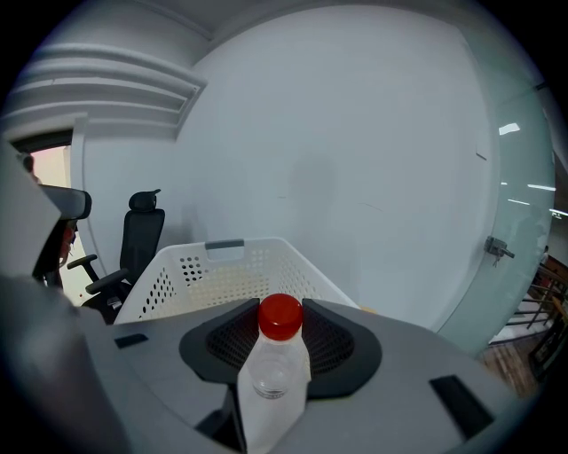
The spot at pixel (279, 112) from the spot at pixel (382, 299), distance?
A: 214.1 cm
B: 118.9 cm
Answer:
B
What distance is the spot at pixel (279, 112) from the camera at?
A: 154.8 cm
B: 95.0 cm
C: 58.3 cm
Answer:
C
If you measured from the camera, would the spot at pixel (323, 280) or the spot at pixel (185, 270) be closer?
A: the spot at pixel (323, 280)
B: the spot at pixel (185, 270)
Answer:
A
